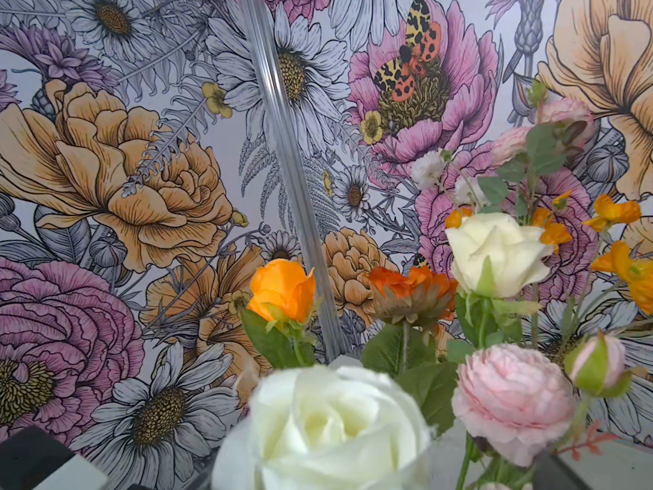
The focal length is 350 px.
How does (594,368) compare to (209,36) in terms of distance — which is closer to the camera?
(594,368)

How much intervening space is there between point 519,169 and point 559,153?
53 millimetres

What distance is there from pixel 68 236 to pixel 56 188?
0.071m

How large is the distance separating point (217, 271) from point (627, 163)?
762 mm

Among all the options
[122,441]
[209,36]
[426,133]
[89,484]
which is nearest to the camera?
[89,484]

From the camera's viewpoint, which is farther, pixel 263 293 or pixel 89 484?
pixel 263 293

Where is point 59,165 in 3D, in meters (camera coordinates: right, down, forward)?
(-0.403, -0.112, 0.628)

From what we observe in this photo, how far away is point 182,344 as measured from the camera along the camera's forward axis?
753 millimetres

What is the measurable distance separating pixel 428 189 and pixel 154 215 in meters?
0.518

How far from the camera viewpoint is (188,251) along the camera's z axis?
0.758m

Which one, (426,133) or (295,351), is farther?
(426,133)

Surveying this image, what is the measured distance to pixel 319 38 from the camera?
751 millimetres

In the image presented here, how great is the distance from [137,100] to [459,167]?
0.581m

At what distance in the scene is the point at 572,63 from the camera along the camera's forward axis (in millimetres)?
448

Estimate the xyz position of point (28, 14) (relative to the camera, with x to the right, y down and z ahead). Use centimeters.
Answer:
(-41.5, -30.6, 60.2)

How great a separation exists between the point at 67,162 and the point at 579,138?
0.766 m

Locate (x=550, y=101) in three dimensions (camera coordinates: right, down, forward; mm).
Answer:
(333, -198, 479)

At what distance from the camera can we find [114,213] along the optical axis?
67.5 centimetres

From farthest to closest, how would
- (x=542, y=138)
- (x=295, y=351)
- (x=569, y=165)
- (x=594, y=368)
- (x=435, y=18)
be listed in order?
(x=435, y=18)
(x=569, y=165)
(x=542, y=138)
(x=295, y=351)
(x=594, y=368)

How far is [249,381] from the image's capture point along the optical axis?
33.70 inches

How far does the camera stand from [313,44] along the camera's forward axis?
2.515 ft

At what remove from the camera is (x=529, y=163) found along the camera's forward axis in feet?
1.437

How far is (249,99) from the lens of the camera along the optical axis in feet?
2.730
